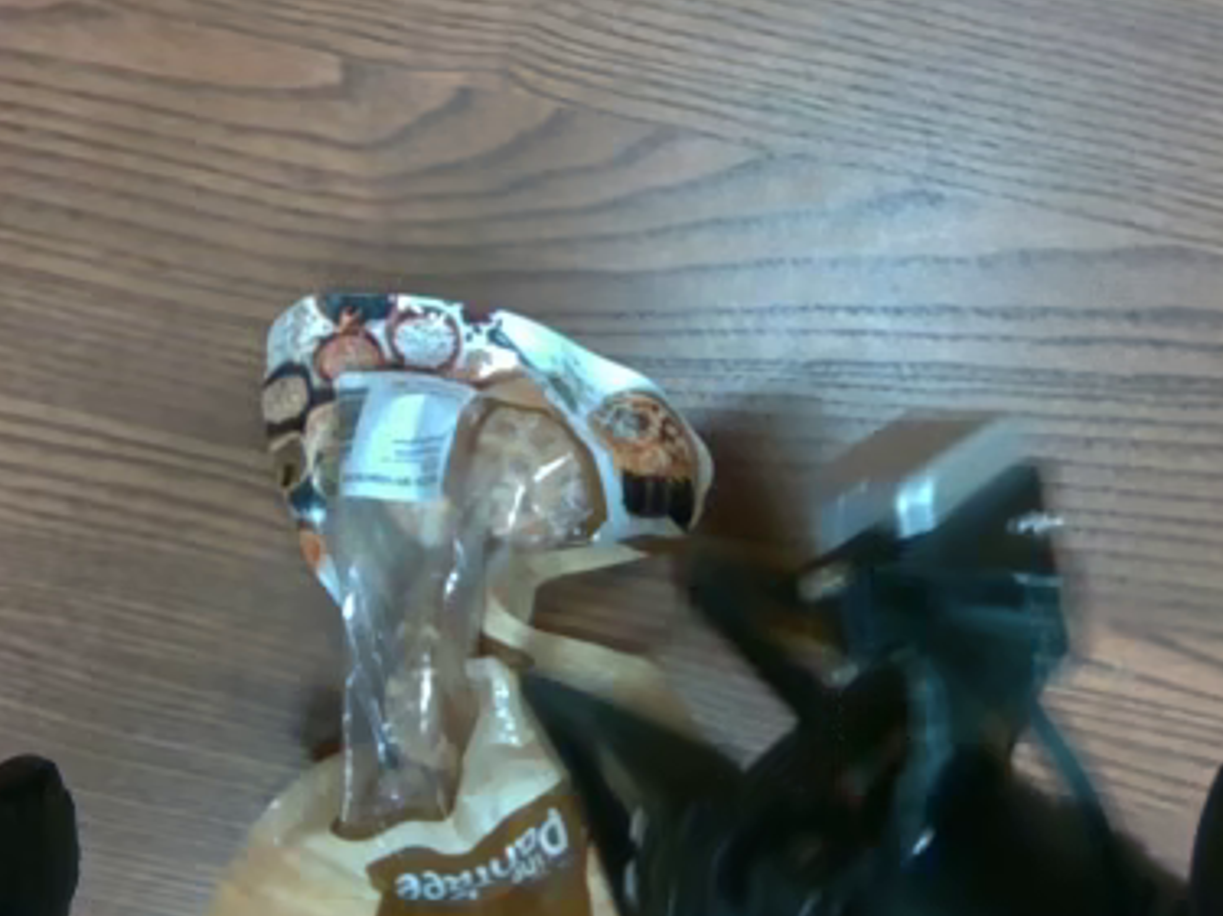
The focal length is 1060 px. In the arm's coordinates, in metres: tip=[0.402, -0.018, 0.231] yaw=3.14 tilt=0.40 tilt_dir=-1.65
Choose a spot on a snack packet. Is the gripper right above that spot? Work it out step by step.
Snack packet: pixel (565, 461)
Spot straight below the gripper: (591, 524)
Offset right in the image ~ -0.007 m
Offset up in the image ~ 0.018 m
Image right, in the arm's axes = (cos(yaw), sin(yaw)) = (cos(3.14), sin(3.14)) = (-1.000, 0.002)
Image up, in the arm's axes = (-sin(yaw), cos(yaw)) = (-0.002, -1.000)
Move = offset right * image right + offset up * image up = -0.007 * (-1.000, 0.002) + 0.018 * (-0.002, -1.000) = (0.007, -0.018) m
Goal = tip + move = (0.402, -0.018) + (0.007, -0.018) = (0.409, -0.036) m
Distance to move = sqrt(0.007**2 + (-0.018)**2) = 0.019 m
Lined up (within 0.02 m)? 0.019 < 0.02, so yes
